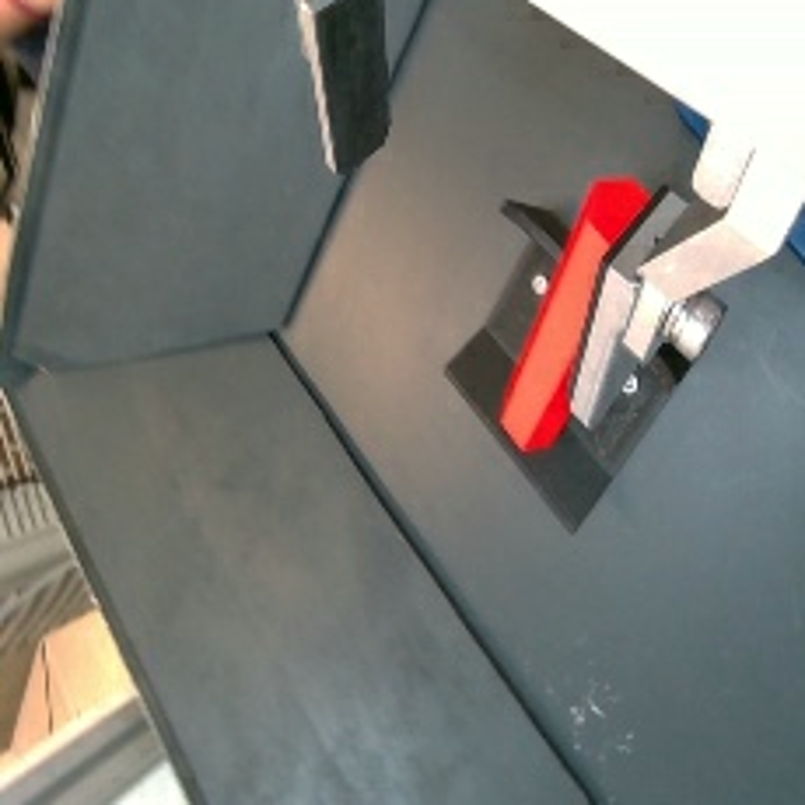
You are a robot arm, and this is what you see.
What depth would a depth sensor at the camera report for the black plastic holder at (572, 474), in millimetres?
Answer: About 359 mm
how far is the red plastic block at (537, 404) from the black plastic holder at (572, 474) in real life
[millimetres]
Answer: About 59 mm
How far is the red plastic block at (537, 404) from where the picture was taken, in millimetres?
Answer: About 324 mm
